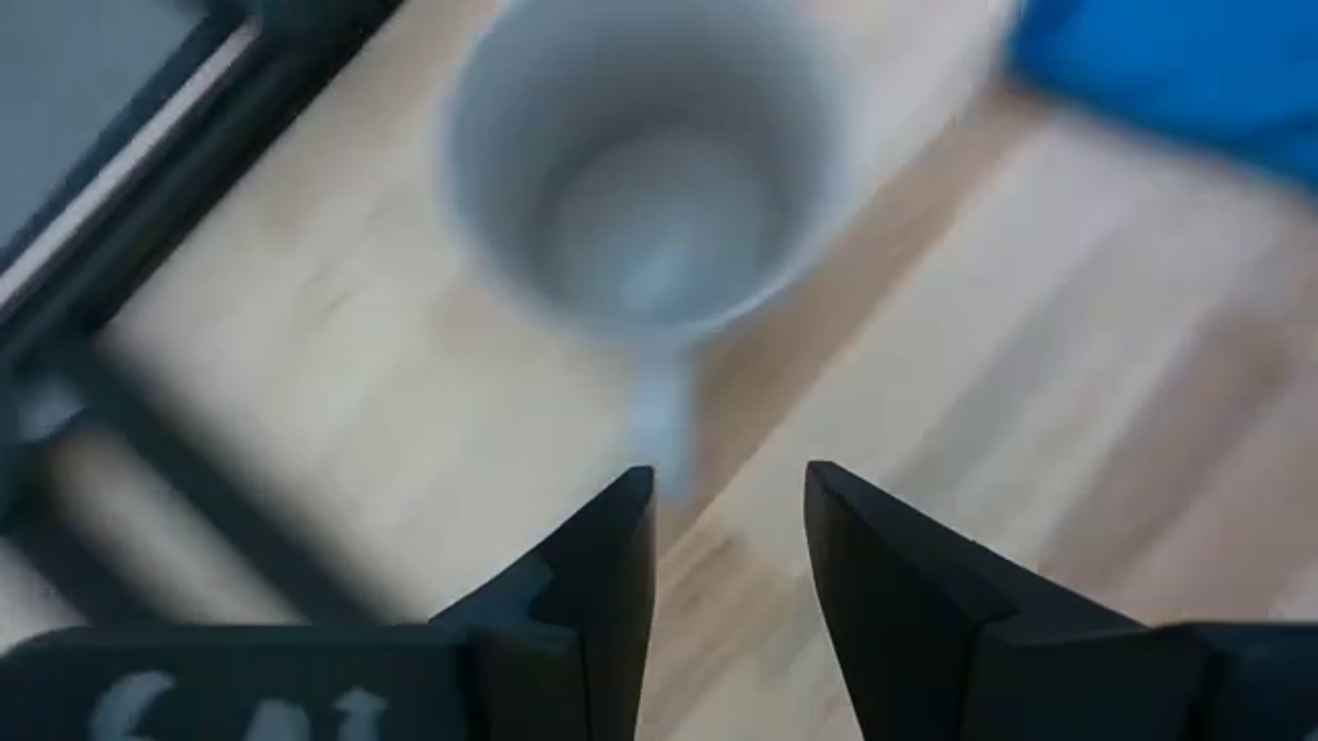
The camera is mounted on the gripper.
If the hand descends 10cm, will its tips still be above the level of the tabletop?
Yes.
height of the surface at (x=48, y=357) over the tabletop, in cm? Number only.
1.6
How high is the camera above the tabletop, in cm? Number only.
25.4
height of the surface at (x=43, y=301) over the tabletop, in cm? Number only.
1.5
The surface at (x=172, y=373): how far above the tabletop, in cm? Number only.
0.0
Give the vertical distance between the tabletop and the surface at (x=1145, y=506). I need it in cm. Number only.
0.0
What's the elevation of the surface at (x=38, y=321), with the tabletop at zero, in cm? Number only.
1.6
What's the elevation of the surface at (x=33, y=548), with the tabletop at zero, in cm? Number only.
1.7
